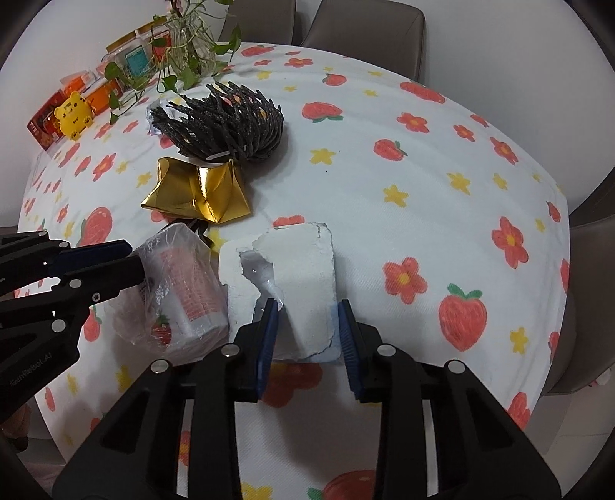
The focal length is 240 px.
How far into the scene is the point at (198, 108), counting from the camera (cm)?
approximately 15.2 centimetres
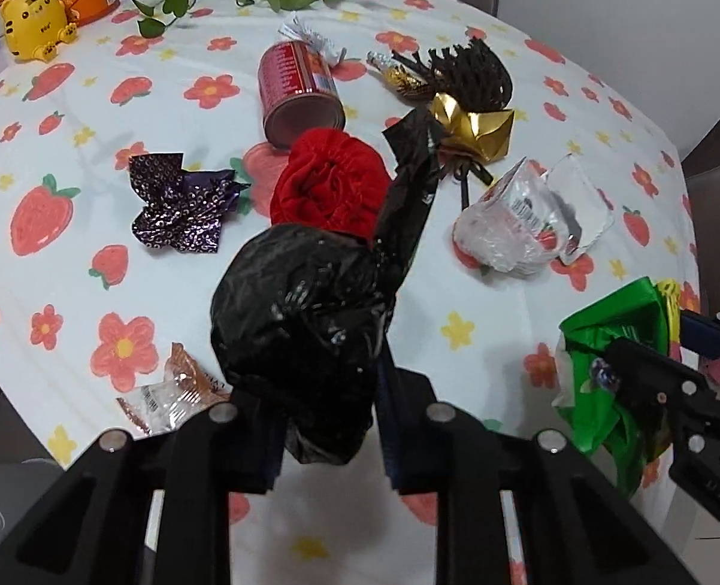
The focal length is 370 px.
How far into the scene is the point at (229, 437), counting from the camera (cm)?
approximately 7.5 centimetres
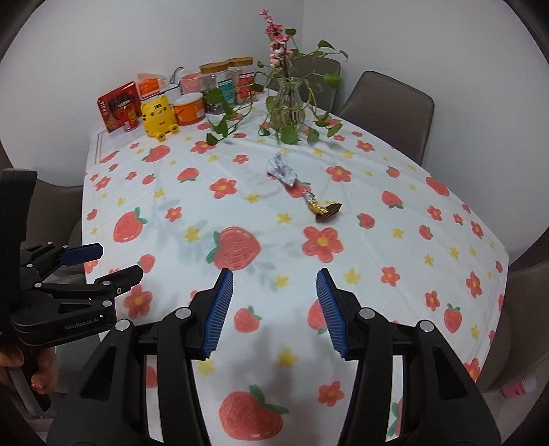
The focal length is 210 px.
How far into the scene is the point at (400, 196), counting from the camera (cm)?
approximately 39.5 centimetres
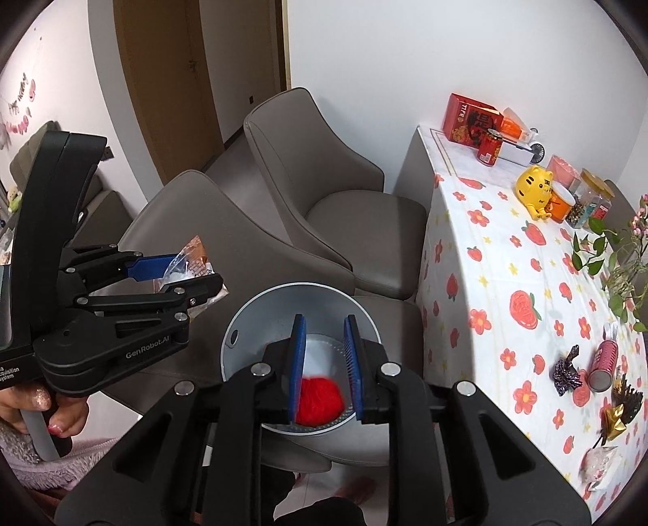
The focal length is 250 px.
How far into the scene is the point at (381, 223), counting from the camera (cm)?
approximately 85.8 centimetres
